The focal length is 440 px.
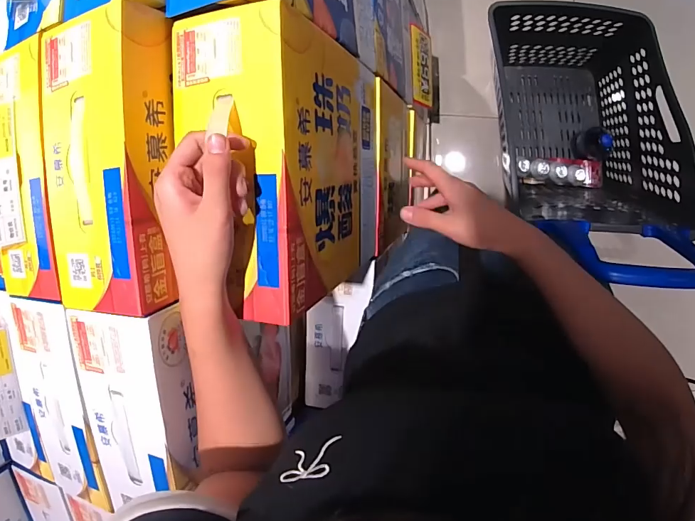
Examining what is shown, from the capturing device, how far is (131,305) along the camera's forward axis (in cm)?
32.1

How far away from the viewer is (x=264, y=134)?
0.322 metres

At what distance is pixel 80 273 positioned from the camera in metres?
0.332

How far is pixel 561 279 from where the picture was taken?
348 mm

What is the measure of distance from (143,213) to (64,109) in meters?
0.124

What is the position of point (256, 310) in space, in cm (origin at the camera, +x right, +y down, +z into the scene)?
(-7.4, 4.1, 35.2)

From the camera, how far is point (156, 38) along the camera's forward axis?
1.036 ft

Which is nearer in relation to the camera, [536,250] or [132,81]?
[132,81]

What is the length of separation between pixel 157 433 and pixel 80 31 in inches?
14.47

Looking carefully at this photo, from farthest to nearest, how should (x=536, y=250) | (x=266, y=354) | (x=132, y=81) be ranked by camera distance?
(x=266, y=354), (x=536, y=250), (x=132, y=81)

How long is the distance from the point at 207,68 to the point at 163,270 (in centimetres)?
17.5

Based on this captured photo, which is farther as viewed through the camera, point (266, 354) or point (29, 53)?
point (266, 354)

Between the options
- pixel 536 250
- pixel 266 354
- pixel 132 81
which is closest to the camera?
pixel 132 81

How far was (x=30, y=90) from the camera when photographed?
306 millimetres

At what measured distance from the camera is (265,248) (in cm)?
34.0

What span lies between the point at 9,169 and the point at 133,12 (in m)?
0.196

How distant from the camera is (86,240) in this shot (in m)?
0.323

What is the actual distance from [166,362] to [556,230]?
1.882ft

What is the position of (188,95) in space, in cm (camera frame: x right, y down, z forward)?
(-12.9, -14.3, 33.5)

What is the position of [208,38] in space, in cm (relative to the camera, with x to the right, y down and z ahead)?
(-10.6, -18.8, 31.7)

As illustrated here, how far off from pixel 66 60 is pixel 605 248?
1.324 meters

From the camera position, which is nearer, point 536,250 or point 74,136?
point 74,136

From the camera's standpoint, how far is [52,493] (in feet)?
1.401
